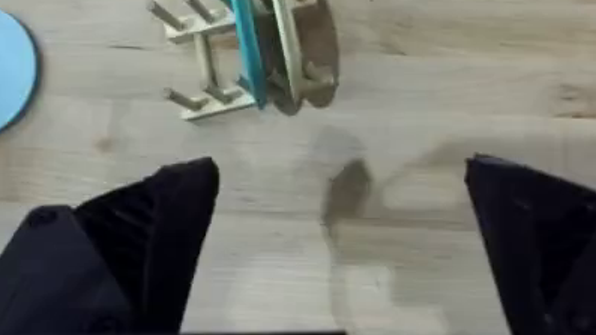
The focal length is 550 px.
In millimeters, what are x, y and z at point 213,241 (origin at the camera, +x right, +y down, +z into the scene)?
(-67, 59, 454)

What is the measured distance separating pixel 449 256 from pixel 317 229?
0.105m

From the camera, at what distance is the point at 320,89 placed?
0.443 meters

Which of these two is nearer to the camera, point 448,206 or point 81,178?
point 448,206

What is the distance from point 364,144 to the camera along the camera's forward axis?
43.6 centimetres

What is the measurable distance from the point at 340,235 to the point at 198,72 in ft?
0.584

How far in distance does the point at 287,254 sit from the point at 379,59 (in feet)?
0.567

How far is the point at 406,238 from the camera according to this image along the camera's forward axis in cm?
42.8

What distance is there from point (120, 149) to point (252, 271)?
0.494ft

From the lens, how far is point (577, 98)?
409 millimetres

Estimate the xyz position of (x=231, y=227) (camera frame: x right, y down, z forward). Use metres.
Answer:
(-0.052, 0.048, 0.452)

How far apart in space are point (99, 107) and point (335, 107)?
200 mm

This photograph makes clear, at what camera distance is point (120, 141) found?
0.471 metres

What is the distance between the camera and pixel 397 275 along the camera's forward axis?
0.428m

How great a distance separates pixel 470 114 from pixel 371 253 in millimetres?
134

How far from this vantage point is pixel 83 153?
476 millimetres

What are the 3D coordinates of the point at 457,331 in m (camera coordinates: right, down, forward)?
(0.121, 0.124, 0.419)

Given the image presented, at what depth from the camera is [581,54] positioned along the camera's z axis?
40.9 cm

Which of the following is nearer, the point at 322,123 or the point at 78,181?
the point at 322,123

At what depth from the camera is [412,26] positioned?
43.3cm
